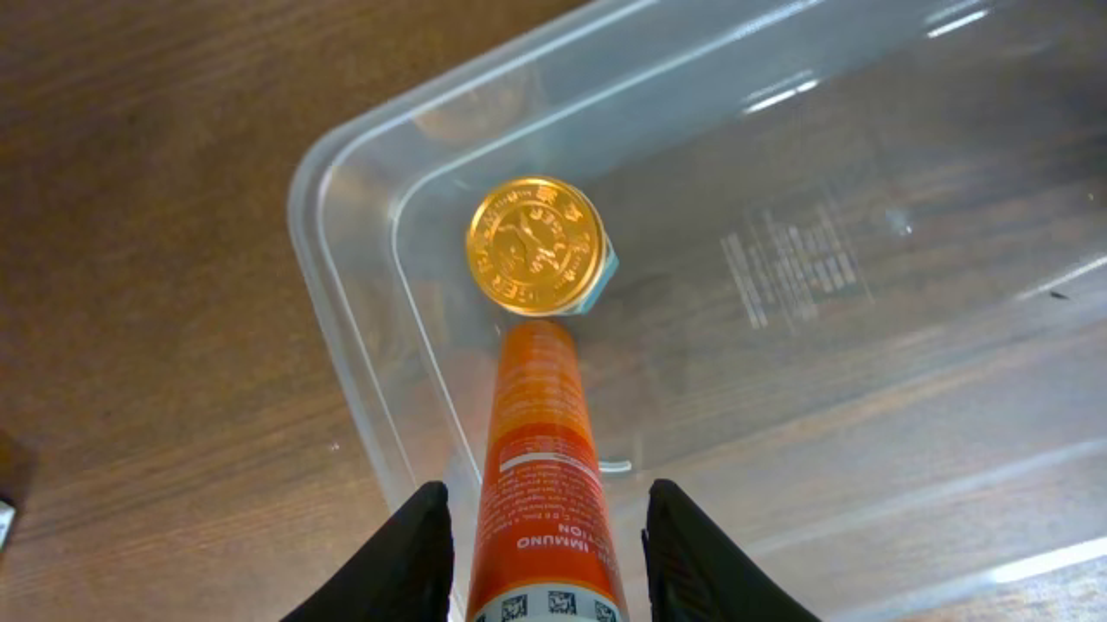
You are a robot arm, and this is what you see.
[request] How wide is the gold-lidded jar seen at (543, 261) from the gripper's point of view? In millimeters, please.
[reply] approximately 40 mm
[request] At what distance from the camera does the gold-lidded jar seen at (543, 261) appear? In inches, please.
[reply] approximately 6.2 in
